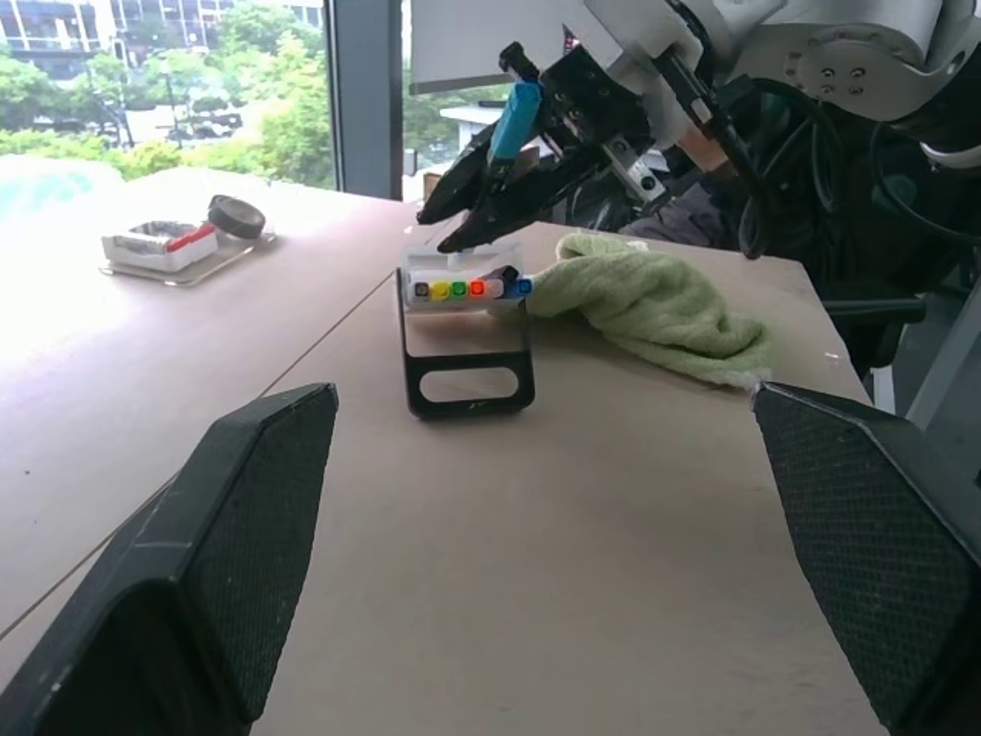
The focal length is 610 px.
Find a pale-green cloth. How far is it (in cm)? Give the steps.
Position in the image: (652, 302)
Edges: (552, 265), (771, 352)
Apparent span = sqrt((771 - 552)**2 + (352 - 265)**2) = 236 px
Physical span ~ 16.2 cm
Depth = focal length * physical span / apparent span = 610 * 16.2 / 236 = 41.9 cm
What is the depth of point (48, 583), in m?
0.24
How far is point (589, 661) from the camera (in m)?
0.23
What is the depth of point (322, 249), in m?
0.56
